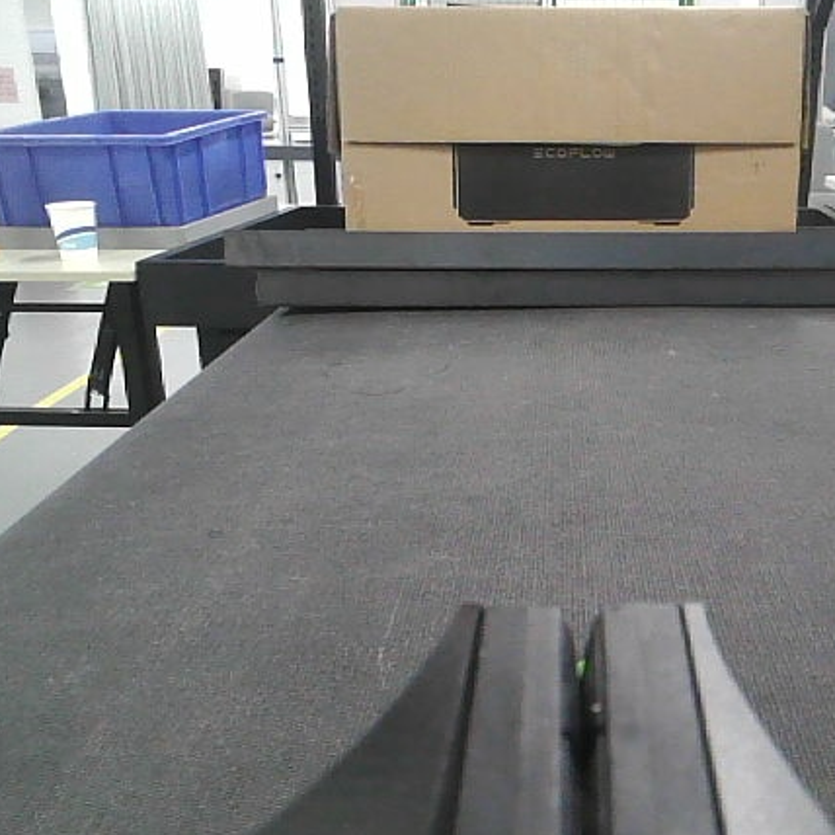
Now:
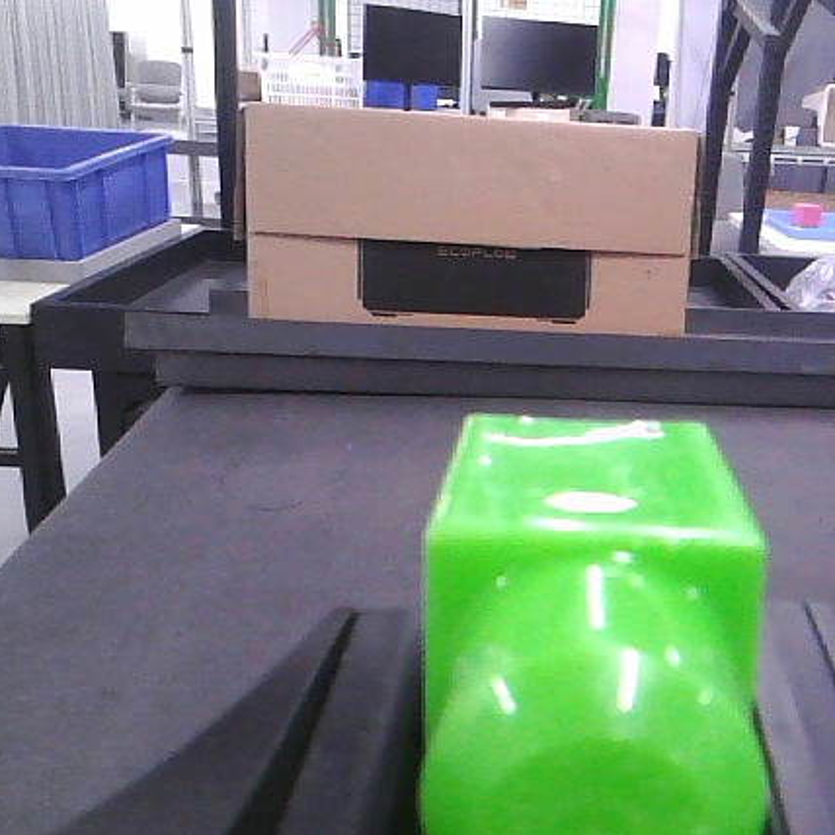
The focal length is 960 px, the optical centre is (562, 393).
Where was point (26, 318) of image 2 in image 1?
[132, 276]
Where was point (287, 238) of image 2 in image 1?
[380, 147]
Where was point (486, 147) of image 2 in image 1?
[580, 38]
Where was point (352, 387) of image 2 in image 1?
[451, 301]
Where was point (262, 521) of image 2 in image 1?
[366, 403]
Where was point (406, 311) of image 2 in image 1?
[503, 219]
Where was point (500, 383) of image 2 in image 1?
[603, 291]
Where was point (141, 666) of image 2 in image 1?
[249, 512]
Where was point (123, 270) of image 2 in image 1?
[222, 234]
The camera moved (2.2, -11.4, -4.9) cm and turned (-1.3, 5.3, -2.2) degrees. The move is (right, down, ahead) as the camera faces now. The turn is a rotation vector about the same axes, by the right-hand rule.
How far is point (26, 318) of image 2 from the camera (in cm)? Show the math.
Same point in image 1: (132, 276)
Lens distortion: small
Without the rotation = (132, 276) rotated by (1.3, -5.3, 2.2) degrees = (24, 229)
Shift in y = 229 − 318 = -89 px
Pixels from centre = 229 − 393 = -164 px
Depth = (focal length × move down − pixels from centre × move ahead) ÷ shift = (960 × (-11.4) − (-164) × (-4.9)) ÷ (-89) = (-10944 − 803.6) ÷ (-89) = -11747.6 ÷ (-89) = 132.0 cm
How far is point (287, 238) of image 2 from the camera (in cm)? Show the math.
Same point in image 1: (380, 147)
Lens distortion: small
Without the rotation = (380, 147) rotated by (1.3, -5.3, 2.2) degrees = (295, 109)
Shift in y = 109 − 238 = -129 px
Pixels from centre = 109 − 393 = -284 px
Depth = (focal length × move down − pixels from centre × move ahead) ÷ shift = (960 × (-11.4) − (-284) × (-4.9)) ÷ (-129) = (-10944 − 1391.6) ÷ (-129) = -12335.6 ÷ (-129) = 95.6 cm
